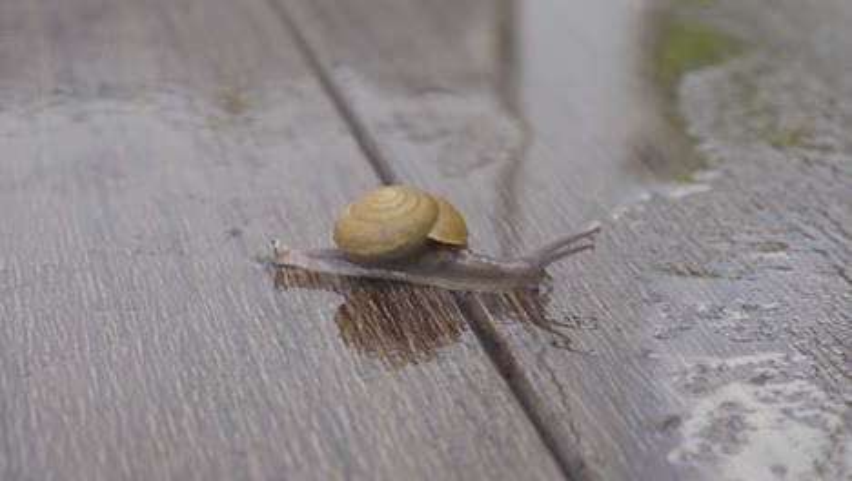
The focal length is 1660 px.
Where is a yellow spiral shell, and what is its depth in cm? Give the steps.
Location: (397, 225)
Endpoints: (335, 230), (463, 219)
Size in pixels = √((463 − 335)² + (230 − 219)²) = 128 px
Physical size ≈ 1.9 cm
Depth = focal length × physical size / size in pixels = 1660 × 1.9 / 128 = 24.6 cm
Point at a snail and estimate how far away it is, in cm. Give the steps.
Location: (423, 245)
Endpoints: (273, 241), (590, 248)
Size in pixels = √((590 − 273)² + (248 − 241)²) = 317 px
Physical size ≈ 4.7 cm
Depth = focal length × physical size / size in pixels = 1660 × 4.7 / 317 = 24.6 cm
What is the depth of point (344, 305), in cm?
23.7
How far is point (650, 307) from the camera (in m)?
0.235
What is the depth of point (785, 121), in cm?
29.3
